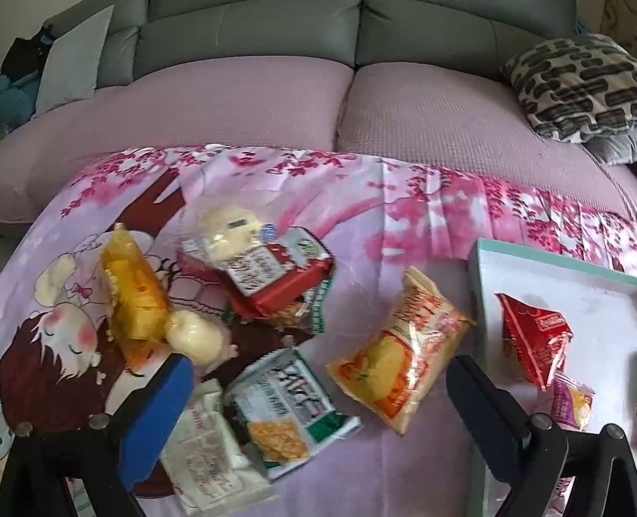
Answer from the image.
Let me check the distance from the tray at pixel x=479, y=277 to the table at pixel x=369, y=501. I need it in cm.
17.7
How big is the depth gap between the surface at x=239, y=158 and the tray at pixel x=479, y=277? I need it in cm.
14.4
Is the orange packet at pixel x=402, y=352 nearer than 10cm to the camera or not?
No.
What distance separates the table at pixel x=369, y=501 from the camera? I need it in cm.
14.1
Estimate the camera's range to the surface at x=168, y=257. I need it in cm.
25.3
